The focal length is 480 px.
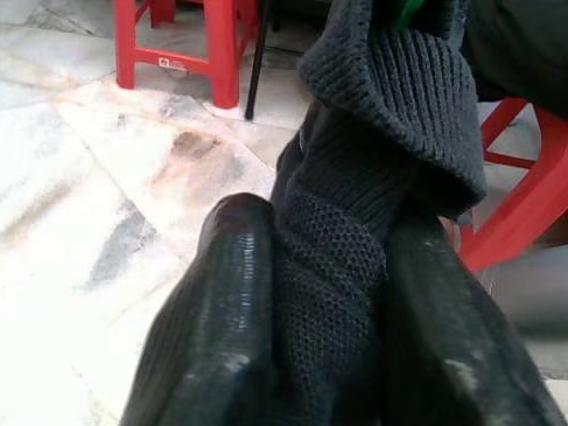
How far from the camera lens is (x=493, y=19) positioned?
0.68m

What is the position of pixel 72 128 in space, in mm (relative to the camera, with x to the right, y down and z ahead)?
(-526, -210, 1158)

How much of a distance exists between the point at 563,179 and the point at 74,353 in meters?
0.88

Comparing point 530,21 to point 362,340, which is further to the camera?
point 530,21

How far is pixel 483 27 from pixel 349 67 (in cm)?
73.5

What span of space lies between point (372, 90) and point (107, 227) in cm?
102.1

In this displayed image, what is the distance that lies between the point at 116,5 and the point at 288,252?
122.7 cm

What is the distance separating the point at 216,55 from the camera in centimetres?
118.2

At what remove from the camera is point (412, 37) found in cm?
7.2

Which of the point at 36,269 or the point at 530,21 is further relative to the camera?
the point at 36,269

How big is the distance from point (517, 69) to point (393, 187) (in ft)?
2.40

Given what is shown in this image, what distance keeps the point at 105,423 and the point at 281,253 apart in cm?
86.7

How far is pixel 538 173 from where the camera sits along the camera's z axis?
2.509ft

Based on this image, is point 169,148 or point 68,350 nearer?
point 68,350

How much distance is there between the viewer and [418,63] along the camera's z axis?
72mm

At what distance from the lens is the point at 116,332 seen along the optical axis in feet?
2.92

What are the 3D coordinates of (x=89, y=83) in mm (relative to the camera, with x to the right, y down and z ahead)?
(-532, -355, 1262)

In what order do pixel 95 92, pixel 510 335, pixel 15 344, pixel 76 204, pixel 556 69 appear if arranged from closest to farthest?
pixel 510 335, pixel 556 69, pixel 15 344, pixel 76 204, pixel 95 92

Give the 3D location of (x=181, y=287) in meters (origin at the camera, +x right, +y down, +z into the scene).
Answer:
(-0.015, 0.011, 0.069)

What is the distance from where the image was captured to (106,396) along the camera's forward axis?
0.83 meters

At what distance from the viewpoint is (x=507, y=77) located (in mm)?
709

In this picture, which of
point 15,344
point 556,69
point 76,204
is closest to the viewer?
point 556,69

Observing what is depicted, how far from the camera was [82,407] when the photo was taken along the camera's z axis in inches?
32.08
